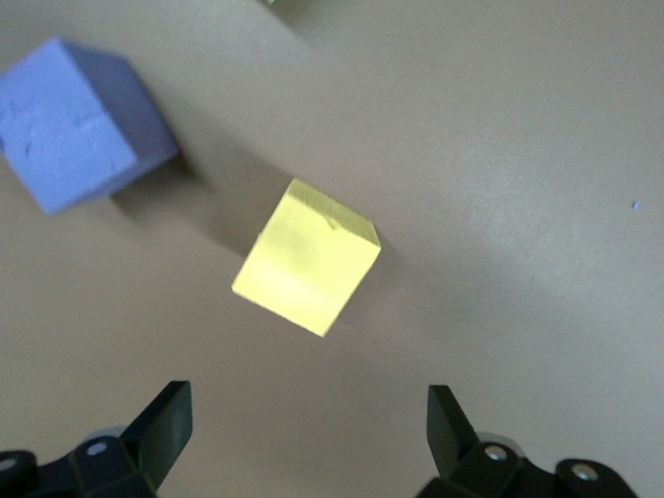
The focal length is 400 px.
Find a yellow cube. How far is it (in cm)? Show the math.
Location: (307, 258)
Opposite edges: (261, 232), (356, 288)
Span in pixels = √((356 − 261)² + (288 − 232)²) = 110 px
Physical span ≈ 5.9 cm
Distance = focal length × physical span / span in pixels = 400 × 5.9 / 110 = 21.5 cm
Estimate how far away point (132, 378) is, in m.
0.31
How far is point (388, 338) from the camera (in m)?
0.30
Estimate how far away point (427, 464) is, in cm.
34.3
